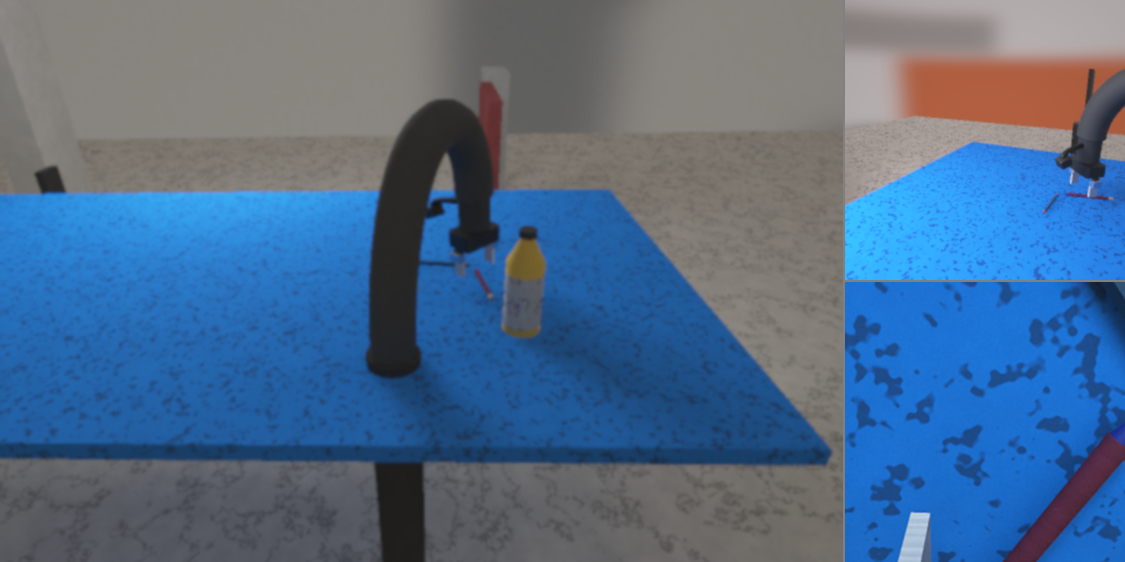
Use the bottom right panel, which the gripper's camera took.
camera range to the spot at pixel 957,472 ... 14.3cm.
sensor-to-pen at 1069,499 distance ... 14.0cm.
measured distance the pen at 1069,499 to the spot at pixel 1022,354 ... 5.6cm.
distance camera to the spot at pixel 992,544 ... 15.9cm.
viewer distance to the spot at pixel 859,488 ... 14.4cm.
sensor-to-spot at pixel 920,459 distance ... 14.0cm.
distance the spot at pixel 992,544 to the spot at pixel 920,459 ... 5.0cm.
